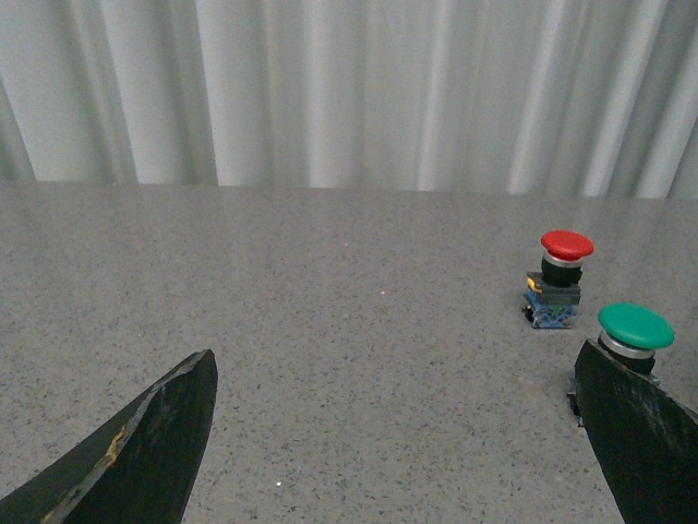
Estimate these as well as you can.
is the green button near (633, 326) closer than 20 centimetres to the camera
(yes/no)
No.
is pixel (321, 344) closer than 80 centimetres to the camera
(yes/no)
Yes.
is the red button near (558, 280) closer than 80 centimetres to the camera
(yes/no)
Yes.
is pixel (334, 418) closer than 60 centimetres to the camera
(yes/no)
Yes.
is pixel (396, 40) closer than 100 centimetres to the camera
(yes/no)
Yes.
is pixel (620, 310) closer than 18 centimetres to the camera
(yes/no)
No.
